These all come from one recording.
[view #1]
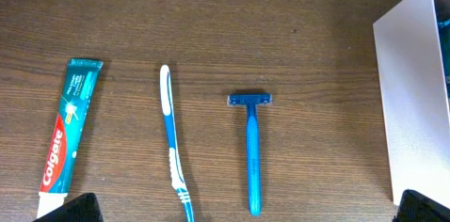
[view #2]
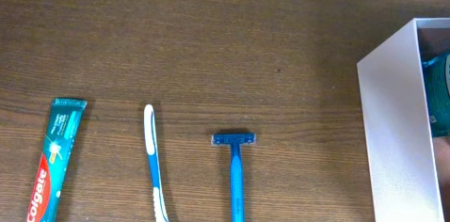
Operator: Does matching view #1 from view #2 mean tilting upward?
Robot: no
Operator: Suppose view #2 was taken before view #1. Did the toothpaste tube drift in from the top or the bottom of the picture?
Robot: the bottom
